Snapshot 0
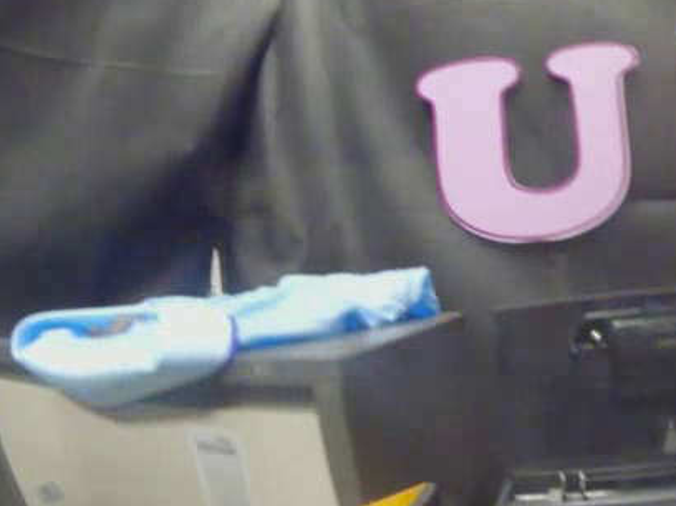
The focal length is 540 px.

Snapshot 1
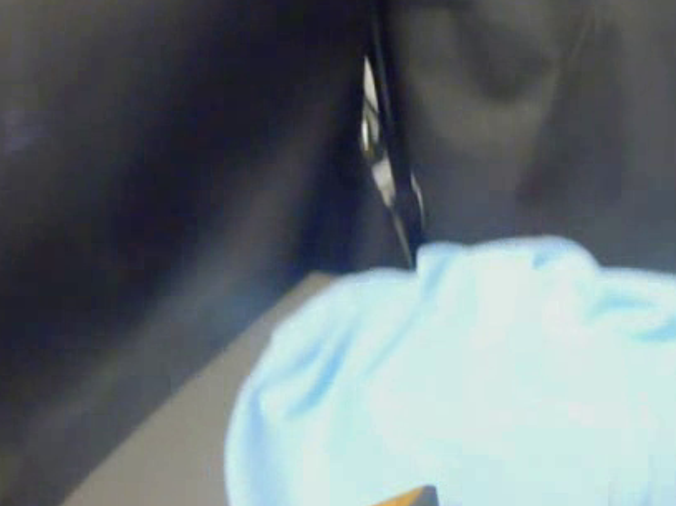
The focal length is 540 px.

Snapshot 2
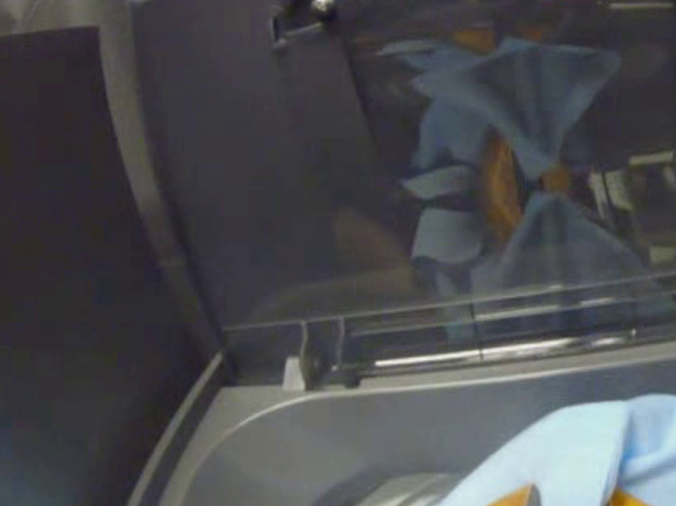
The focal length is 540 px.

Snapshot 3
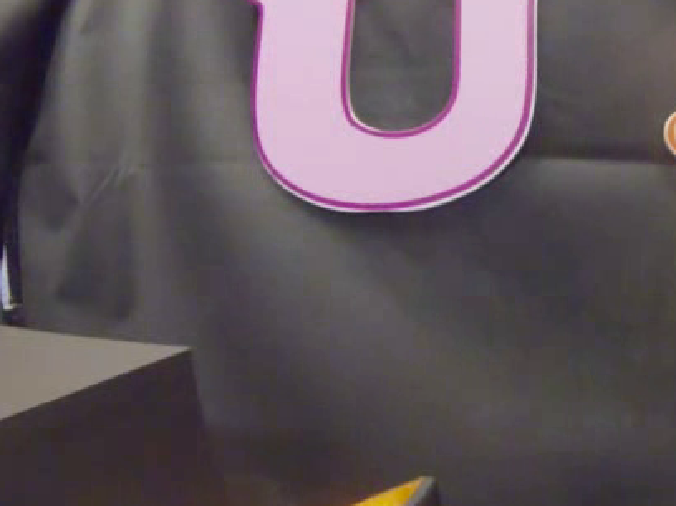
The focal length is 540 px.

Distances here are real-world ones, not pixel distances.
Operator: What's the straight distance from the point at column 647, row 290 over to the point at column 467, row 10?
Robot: As the crow flies, the point at column 647, row 290 to the point at column 467, row 10 is 0.289 m.
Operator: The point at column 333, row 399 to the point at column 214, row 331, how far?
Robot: A straight line from the point at column 333, row 399 to the point at column 214, row 331 would be 0.130 m long.
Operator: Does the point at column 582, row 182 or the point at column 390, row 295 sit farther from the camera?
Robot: Between the point at column 582, row 182 and the point at column 390, row 295, the one lying at greater depth is the point at column 390, row 295.
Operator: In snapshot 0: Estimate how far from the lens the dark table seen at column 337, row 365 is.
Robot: The dark table seen at column 337, row 365 sits 0.249 m from the camera.
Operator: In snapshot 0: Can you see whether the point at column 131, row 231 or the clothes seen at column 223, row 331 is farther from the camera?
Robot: Given the point at column 131, row 231 and the clothes seen at column 223, row 331, the farther one from the lens is the point at column 131, row 231.
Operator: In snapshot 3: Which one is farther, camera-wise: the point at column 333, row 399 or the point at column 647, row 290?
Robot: Of the point at column 333, row 399 and the point at column 647, row 290, the camera is farther from the point at column 333, row 399.
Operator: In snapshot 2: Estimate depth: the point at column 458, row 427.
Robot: The camera is separated from the point at column 458, row 427 by 0.253 m.
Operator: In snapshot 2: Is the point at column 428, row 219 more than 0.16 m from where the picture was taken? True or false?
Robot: True
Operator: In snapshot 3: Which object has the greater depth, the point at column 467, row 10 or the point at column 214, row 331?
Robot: Comparing how far the point at column 467, row 10 and the point at column 214, row 331 are from the camera, the farther is the point at column 214, row 331.
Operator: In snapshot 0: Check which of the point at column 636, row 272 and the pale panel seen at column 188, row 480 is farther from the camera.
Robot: Of the point at column 636, row 272 and the pale panel seen at column 188, row 480, the one farther from the camera is the point at column 636, row 272.
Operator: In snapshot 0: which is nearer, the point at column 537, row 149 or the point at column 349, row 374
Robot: Between the point at column 537, row 149 and the point at column 349, row 374, the one that comes first in depth is the point at column 349, row 374.
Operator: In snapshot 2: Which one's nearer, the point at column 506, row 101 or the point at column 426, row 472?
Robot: The nearer to the camera, of the point at column 506, row 101 and the point at column 426, row 472, is the point at column 506, row 101.
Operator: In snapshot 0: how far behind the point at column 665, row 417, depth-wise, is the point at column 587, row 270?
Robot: The additional distance from the camera to the point at column 587, row 270, beyond the point at column 665, row 417, is 0.213 m.
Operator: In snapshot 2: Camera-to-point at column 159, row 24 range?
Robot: The z-distance from the camera to the point at column 159, row 24 is 0.235 m.
